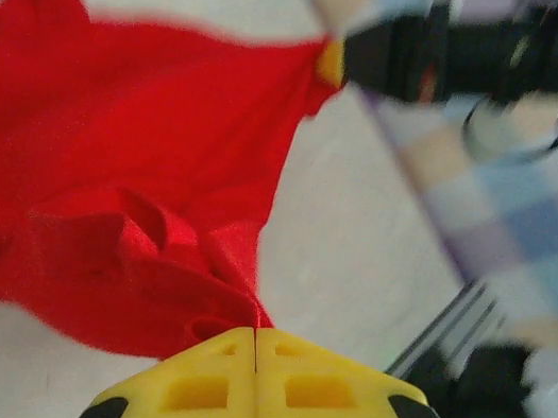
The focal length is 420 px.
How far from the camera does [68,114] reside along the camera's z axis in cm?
30.1

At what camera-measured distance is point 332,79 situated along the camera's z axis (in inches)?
12.50

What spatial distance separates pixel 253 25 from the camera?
2.013 feet

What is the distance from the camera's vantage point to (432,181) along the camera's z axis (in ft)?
2.486

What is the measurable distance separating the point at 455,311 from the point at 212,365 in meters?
0.656

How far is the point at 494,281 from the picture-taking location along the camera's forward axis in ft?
2.391

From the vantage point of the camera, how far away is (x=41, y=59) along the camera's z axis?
0.345m

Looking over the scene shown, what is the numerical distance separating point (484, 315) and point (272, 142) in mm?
549

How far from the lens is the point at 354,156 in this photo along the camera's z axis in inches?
25.40

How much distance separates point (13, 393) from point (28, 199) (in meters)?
0.131

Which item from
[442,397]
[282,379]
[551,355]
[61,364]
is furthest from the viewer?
[442,397]

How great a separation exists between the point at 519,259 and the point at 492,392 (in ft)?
1.154

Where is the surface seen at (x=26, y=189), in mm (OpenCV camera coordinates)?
(-172, -13, 272)

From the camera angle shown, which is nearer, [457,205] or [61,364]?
[61,364]

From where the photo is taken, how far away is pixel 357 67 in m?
0.303

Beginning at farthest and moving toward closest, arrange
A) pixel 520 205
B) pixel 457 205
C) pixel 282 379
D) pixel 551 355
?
pixel 457 205 → pixel 520 205 → pixel 551 355 → pixel 282 379

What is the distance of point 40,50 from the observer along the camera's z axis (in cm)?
35.2

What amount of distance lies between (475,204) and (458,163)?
0.240ft

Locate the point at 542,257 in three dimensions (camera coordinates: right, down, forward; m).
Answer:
(0.409, 0.075, 0.673)

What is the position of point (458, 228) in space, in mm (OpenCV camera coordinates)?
(312, 34, 747)

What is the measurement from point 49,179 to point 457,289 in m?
0.617

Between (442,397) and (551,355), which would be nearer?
(551,355)

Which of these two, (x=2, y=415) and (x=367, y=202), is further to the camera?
(x=367, y=202)
